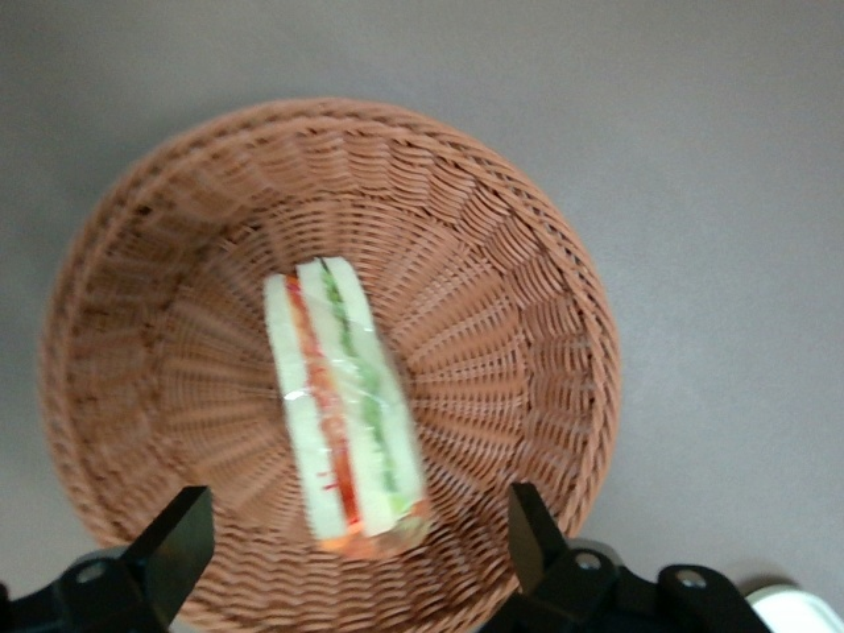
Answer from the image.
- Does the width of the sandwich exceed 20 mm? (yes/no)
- Yes.
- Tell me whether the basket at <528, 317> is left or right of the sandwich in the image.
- Right.
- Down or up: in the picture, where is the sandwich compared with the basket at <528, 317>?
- Down.
